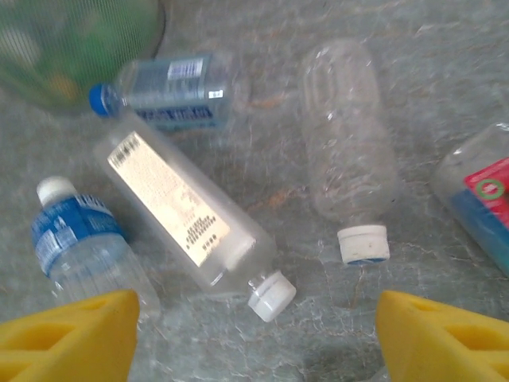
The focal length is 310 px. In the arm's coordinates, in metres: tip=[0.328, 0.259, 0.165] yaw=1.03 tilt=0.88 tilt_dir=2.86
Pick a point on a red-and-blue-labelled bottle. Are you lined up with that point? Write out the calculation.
Red-and-blue-labelled bottle: at (482, 199)
Spot straight below the gripper: (318, 310)
Offset right in the picture ≈ 0.103 m
Offset up in the picture ≈ 0.058 m
Picture right, in the arm's axes = (cos(yaw), sin(yaw)) = (cos(1.03), sin(1.03)) = (0.515, 0.857)
Picture up, in the arm's axes = (-sin(yaw), cos(yaw)) = (-0.857, 0.515)
Move = offset right × picture right + offset up × picture up = 0.103 × (0.515, 0.857) + 0.058 × (-0.857, 0.515) = (0.003, 0.118) m
Target = tip + move = (0.328, 0.259) + (0.003, 0.118) = (0.331, 0.377) m
Distance to move = √(0.003² + 0.118²) = 0.118 m
Lined up (within 0.02 m)? 0.118 ≥ 0.02, so no
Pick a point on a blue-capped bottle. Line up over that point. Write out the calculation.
Blue-capped bottle: at (163, 91)
Spot straight below the gripper: (318, 310)
Offset right in the picture ≈ -0.114 m
Offset up in the picture ≈ 0.176 m
Picture right, in the arm's axes = (cos(yaw), sin(yaw)) = (cos(1.03), sin(1.03)) = (0.515, 0.857)
Picture up, in the arm's axes = (-sin(yaw), cos(yaw)) = (-0.857, 0.515)
Move = offset right × picture right + offset up × picture up = -0.114 × (0.515, 0.857) + 0.176 × (-0.857, 0.515) = (-0.210, -0.007) m
Target = tip + move = (0.328, 0.259) + (-0.210, -0.007) = (0.118, 0.252) m
Distance to move = √((-0.210)² + (-0.007)²) = 0.210 m
Already lined up (within 0.02 m)? 0.210 ≥ 0.02, so no
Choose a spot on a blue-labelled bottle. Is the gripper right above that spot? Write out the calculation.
Blue-labelled bottle: at (79, 239)
Spot straight below the gripper: (318, 310)
Offset right in the picture ≈ -0.169 m
Offset up in the picture ≈ 0.050 m
Picture right, in the arm's axes = (cos(yaw), sin(yaw)) = (cos(1.03), sin(1.03)) = (0.515, 0.857)
Picture up, in the arm's axes = (-sin(yaw), cos(yaw)) = (-0.857, 0.515)
Move = offset right × picture right + offset up × picture up = -0.169 × (0.515, 0.857) + 0.050 × (-0.857, 0.515) = (-0.130, -0.119) m
Target = tip + move = (0.328, 0.259) + (-0.130, -0.119) = (0.198, 0.140) m
Distance to move = √((-0.130)² + (-0.119)²) = 0.176 m
Lined up (within 0.02 m)? 0.176 ≥ 0.02, so no
